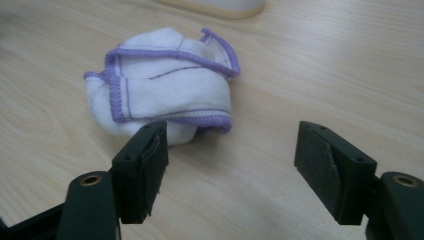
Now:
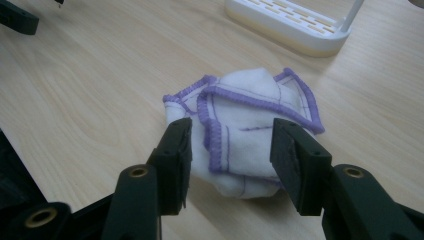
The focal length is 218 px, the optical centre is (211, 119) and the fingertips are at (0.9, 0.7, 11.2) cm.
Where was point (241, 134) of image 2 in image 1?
[139, 81]
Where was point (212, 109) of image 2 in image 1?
[119, 70]
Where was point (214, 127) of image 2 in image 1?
[112, 80]
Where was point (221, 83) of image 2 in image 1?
[124, 45]
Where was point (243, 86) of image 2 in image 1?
[144, 43]
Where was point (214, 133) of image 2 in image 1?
[112, 85]
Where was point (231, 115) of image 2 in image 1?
[135, 70]
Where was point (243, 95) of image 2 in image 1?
[142, 50]
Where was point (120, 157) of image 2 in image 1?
[53, 141]
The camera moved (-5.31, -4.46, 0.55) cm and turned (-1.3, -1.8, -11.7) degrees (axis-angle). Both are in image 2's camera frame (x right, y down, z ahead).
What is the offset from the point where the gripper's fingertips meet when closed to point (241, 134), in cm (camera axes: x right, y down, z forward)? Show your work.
In image 1: (139, 81)
Lens distortion: small
Without the rotation = (139, 81) rotated by (1.3, 1.8, 11.7) degrees = (156, 63)
Disparity in x = 156 - 241 = -85 px
Pixels from centre = 156 - 211 = -55 px
Depth = (focal length * move right - pixels from centre * move ahead) / disparity = (218 * (-5.31) - (-55) * 0.55) / (-85) = (-1157.58 - (-30.25)) / (-85) = -1127.33 / (-85) = 13.3 cm
Right of the camera = (x - centre x) * depth / focal length = (241 - 211) * 13.3 / 218 = 1.8 cm
Down from the camera = (y - centre y) * depth / focal length = (134 - 119) * 13.3 / 218 = 0.9 cm
From the fingertips = (right, down, depth) - fingertips = (1.8, 0.9, 13.3) - (0.9, 0.7, 11.2) = (0.9, 0.2, 2.1) cm
Would the fingertips close on that exact spot? no
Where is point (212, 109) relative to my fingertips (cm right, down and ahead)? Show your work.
In image 1: (119, 70)
Lens distortion: small
Without the rotation = (119, 70) rotated by (1.3, 1.8, 11.7) degrees = (139, 49)
Disparity in x = 139 - 212 = -73 px
Pixels from centre = 139 - 211 = -72 px
Depth = (focal length * move right - pixels from centre * move ahead) / disparity = (218 * (-5.31) - (-72) * 0.55) / (-73) = (-1157.58 - (-39.6)) / (-73) = -1117.98 / (-73) = 15.3 cm
Right of the camera = (x - centre x) * depth / focal length = (212 - 211) * 15.3 / 218 = 0.1 cm
Down from the camera = (y - centre y) * depth / focal length = (109 - 119) * 15.3 / 218 = -0.7 cm
From the fingertips = (right, down, depth) - fingertips = (0.1, -0.7, 15.3) - (0.9, 0.7, 11.2) = (-0.8, -1.4, 4.1) cm
Would the fingertips close on that exact spot? no
